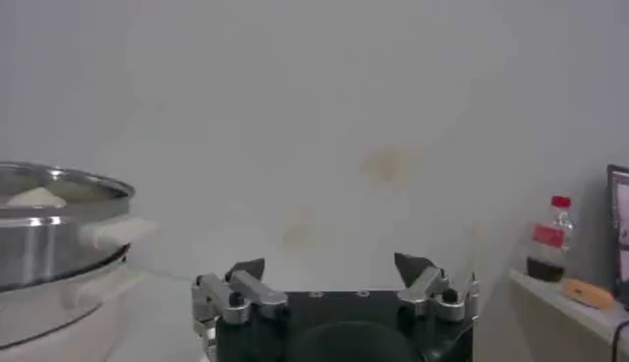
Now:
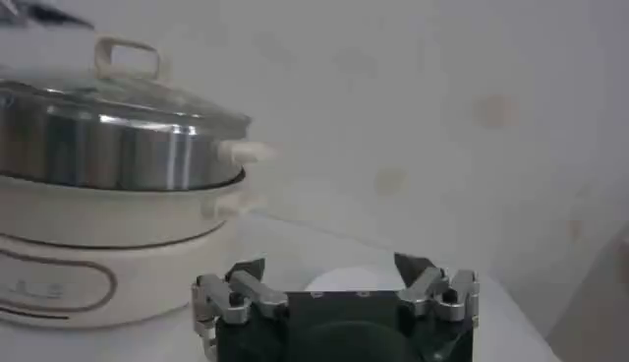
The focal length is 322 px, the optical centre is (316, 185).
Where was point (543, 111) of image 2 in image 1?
[428, 165]
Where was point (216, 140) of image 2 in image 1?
[78, 226]
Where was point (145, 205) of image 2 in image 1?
out of view
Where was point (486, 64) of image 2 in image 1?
[375, 125]
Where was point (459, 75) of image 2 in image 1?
[353, 135]
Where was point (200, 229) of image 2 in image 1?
[61, 321]
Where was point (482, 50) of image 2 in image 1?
[370, 113]
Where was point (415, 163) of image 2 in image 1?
[321, 218]
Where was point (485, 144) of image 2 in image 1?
[382, 196]
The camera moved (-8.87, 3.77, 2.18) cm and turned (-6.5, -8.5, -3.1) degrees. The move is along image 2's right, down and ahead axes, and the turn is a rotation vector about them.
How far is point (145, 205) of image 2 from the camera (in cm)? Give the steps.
Match in image 1: out of view, so can't triangulate
Depth ≈ 29.4 cm
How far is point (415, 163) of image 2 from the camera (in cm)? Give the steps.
Match in image 1: (321, 218)
Lens distortion: small
Corrected for the turn = (321, 218) rotated by (6.5, 8.5, 3.1) degrees = (368, 183)
Shift in x = 368 − 415 = -47 px
Pixels from centre = 368 − 316 = 52 px
Depth = (focal length × move right − pixels from centre × move ahead) / shift = (322 × (-8.87) − 52 × 2.18) / (-47) = (-2856.14 − 113.36) / (-47) = -2969.5 / (-47) = 63.2 cm
